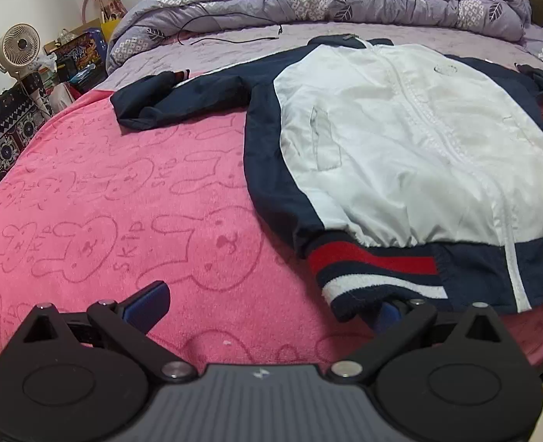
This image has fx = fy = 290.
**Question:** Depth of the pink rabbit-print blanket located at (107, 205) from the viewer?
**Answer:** 26.6 centimetres

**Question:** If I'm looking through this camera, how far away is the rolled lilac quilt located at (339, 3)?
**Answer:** 76.4 centimetres

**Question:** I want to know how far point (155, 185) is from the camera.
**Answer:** 27.8 centimetres

